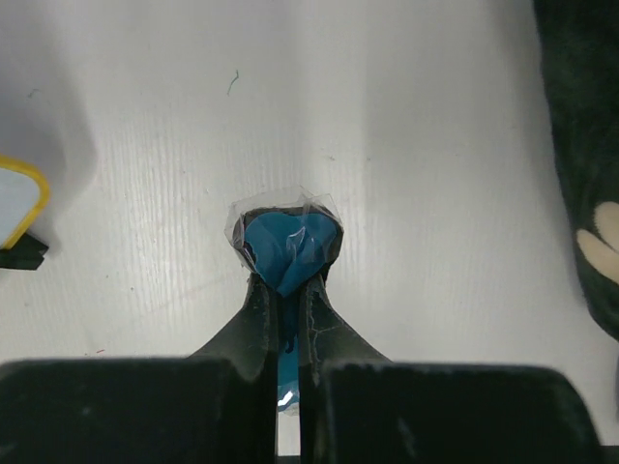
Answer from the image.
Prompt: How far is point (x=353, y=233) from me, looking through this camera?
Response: About 310 mm

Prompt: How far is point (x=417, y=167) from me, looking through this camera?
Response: About 299 mm

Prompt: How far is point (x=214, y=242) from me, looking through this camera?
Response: About 308 mm

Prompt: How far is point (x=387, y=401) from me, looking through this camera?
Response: About 32 mm

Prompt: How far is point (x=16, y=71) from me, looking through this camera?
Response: About 271 mm

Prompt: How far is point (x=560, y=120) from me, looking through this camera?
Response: About 253 mm

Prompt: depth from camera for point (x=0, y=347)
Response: About 323 mm

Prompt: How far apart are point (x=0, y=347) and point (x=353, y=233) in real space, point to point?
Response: About 294 mm

